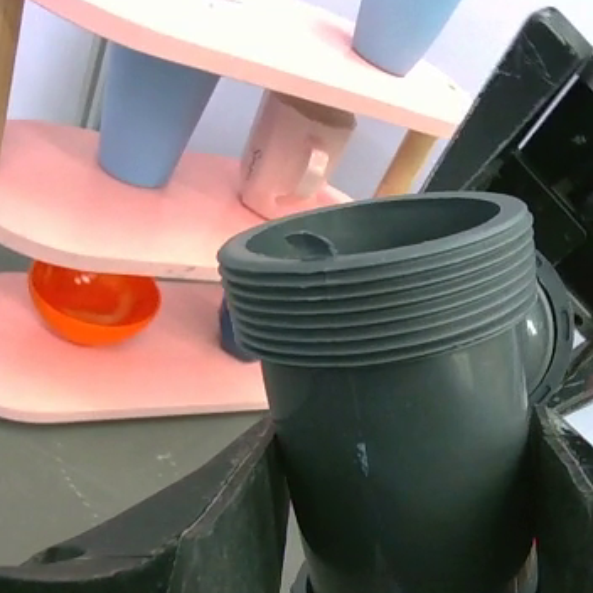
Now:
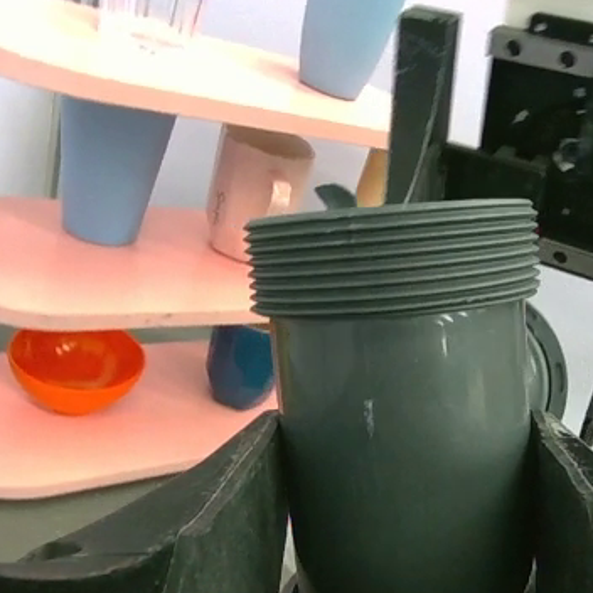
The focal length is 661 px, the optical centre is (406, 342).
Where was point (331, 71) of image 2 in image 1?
[384, 43]
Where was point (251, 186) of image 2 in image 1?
[289, 149]
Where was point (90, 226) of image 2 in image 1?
[124, 165]
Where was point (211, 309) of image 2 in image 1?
hidden
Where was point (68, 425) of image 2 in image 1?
[78, 354]
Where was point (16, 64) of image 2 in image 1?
[74, 8]
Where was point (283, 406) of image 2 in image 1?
moved
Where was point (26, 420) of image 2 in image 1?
[38, 344]
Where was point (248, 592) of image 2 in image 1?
on the gripper
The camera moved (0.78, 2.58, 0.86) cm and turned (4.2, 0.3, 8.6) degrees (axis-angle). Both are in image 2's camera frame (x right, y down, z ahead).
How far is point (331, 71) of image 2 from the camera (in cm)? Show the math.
Same point in image 1: (384, 43)
Lens distortion: small
With the camera's turn undone = (384, 43) rotated by (-4.2, -0.3, -8.6) degrees = (342, 106)
Disparity in y = 106 - 71 = 35 px
Pixels from centre = 106 - 342 = -236 px
Depth = (focal length · move down - pixels from centre · move ahead) / disparity = (661 · 2.58 - (-236) · 0.86) / 35 = (1705.38 - (-202.96)) / 35 = 1908.34 / 35 = 54.5 cm
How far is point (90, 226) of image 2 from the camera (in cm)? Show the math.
Same point in image 1: (124, 165)
Lens distortion: small
With the camera's turn undone = (124, 165) rotated by (-4.2, -0.3, -8.6) degrees = (105, 259)
Disparity in y = 259 - 226 = 33 px
Pixels from centre = 259 - 342 = -83 px
Depth = (focal length · move down - pixels from centre · move ahead) / disparity = (661 · 2.58 - (-83) · 0.86) / 33 = (1705.38 - (-71.38)) / 33 = 1776.76 / 33 = 53.8 cm
